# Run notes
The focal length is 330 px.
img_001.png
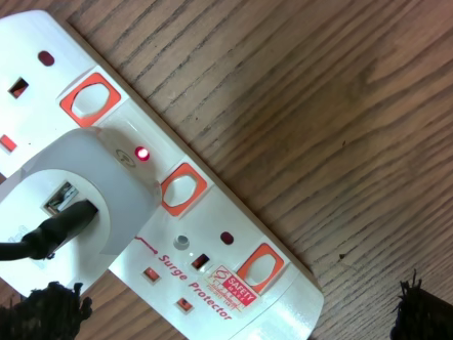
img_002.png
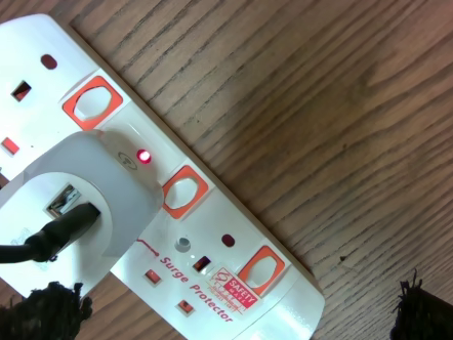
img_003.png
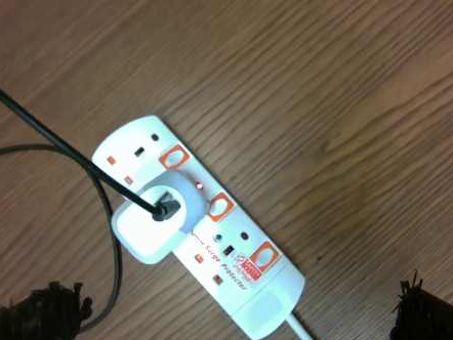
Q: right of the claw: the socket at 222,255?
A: no
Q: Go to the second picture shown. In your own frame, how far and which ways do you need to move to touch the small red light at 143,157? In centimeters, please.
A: 4.4 left, 2.0 up and 6.7 forward
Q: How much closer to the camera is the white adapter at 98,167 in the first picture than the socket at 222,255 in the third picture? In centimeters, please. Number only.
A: 15.1
